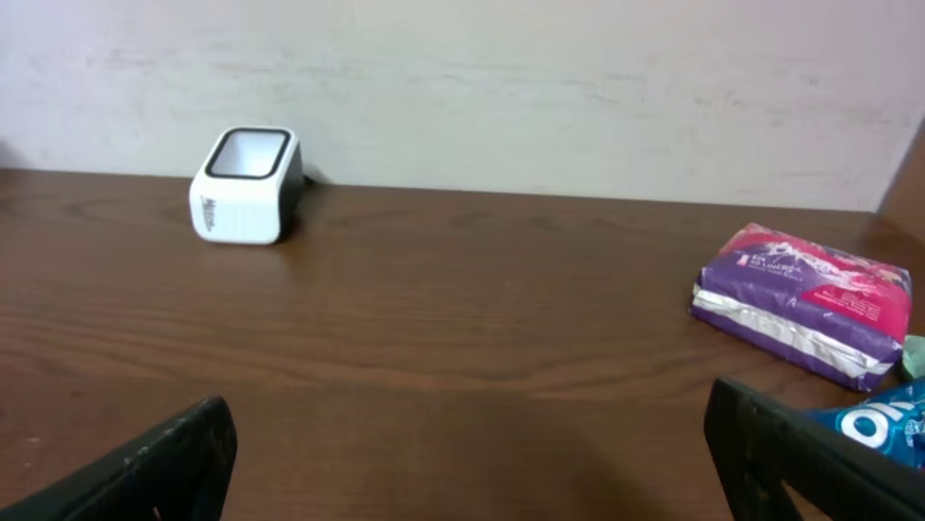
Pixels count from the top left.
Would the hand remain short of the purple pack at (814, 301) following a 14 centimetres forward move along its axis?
yes
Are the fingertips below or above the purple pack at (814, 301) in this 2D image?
below
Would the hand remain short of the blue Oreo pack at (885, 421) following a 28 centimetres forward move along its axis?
no
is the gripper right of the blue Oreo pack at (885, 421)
no
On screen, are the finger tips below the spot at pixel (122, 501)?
no
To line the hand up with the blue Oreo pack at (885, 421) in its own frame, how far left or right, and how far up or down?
24.6 centimetres to the right; 12.6 centimetres down
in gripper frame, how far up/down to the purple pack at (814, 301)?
9.7 centimetres down
